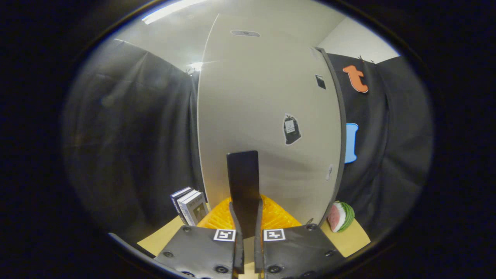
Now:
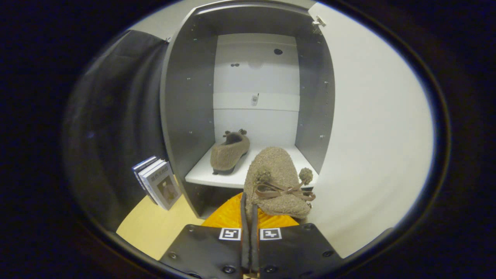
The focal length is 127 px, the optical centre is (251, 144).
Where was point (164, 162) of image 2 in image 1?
[199, 193]
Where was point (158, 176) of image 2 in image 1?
[194, 203]
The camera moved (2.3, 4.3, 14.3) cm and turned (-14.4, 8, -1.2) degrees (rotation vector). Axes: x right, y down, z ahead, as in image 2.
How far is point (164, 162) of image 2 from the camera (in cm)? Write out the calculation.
Match in image 1: (199, 193)
Lens distortion: too large to triangulate
Depth ≈ 45.7 cm
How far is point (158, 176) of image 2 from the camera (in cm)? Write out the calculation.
Match in image 1: (194, 203)
Lens distortion: too large to triangulate
Depth ≈ 40.9 cm
